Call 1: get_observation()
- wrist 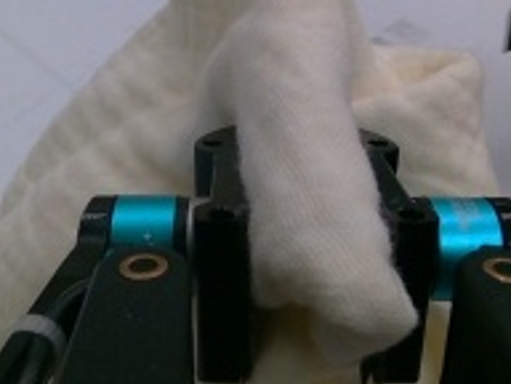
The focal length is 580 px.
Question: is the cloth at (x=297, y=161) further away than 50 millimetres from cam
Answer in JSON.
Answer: {"result": true}

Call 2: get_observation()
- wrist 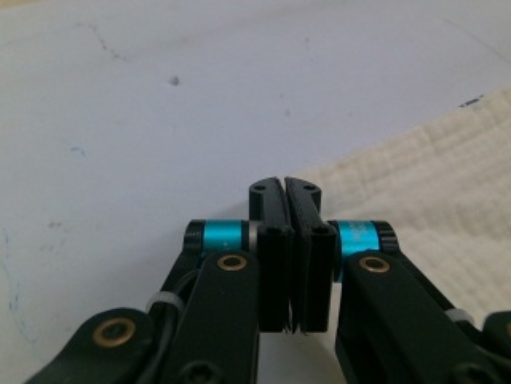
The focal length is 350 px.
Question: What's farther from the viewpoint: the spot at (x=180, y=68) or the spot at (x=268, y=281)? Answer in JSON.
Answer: {"result": "spot at (x=180, y=68)"}

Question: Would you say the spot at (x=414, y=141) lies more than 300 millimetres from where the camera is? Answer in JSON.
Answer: {"result": false}

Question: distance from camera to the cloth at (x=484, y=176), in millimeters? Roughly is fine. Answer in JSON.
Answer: {"result_mm": 166}

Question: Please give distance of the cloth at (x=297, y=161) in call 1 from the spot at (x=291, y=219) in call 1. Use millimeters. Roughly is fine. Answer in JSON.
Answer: {"result_mm": 9}

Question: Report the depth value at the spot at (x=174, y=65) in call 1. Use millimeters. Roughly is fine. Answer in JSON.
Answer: {"result_mm": 159}

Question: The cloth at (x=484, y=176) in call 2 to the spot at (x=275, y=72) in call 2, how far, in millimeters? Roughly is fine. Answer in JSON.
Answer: {"result_mm": 116}

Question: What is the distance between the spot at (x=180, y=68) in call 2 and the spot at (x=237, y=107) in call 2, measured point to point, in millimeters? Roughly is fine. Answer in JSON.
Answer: {"result_mm": 40}

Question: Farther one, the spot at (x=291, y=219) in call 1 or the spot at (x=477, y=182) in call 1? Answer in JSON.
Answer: {"result": "spot at (x=477, y=182) in call 1"}

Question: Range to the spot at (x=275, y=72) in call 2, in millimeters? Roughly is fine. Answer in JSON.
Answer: {"result_mm": 188}

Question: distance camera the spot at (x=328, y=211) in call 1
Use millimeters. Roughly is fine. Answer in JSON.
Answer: {"result_mm": 81}

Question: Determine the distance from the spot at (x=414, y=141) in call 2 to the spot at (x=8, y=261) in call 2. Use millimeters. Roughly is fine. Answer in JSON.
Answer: {"result_mm": 180}

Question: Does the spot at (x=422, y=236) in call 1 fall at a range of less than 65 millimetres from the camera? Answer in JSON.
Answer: {"result": false}

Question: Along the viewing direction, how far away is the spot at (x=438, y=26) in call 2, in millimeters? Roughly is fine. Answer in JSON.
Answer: {"result_mm": 234}

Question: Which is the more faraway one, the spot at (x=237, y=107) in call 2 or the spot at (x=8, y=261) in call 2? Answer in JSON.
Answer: {"result": "spot at (x=237, y=107) in call 2"}

